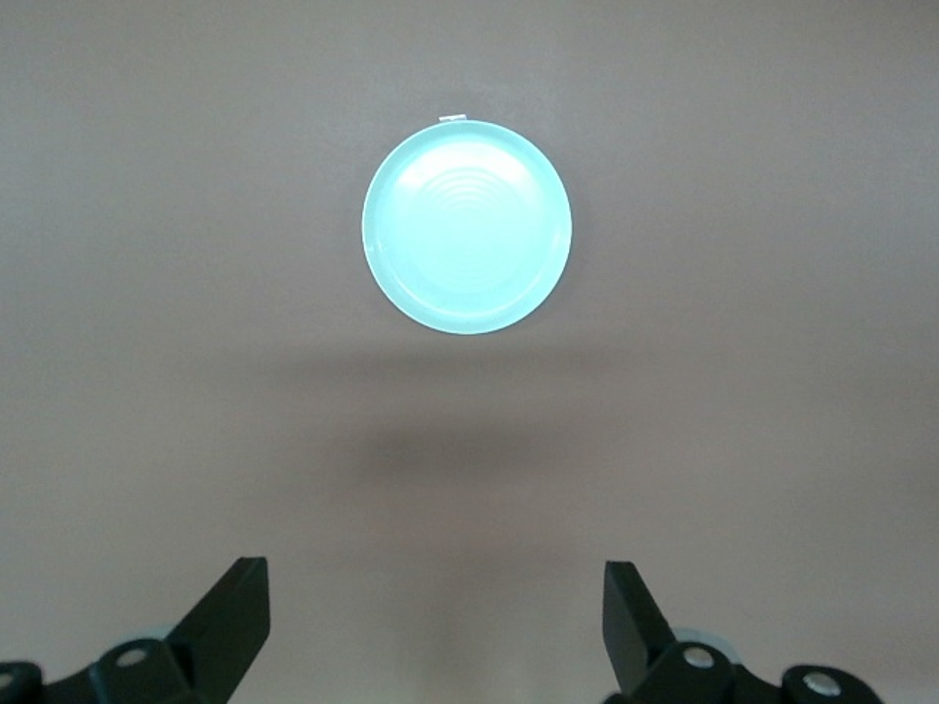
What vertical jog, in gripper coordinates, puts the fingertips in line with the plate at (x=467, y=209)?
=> 165 millimeters up.
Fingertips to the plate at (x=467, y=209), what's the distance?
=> Roughly 398 millimeters.
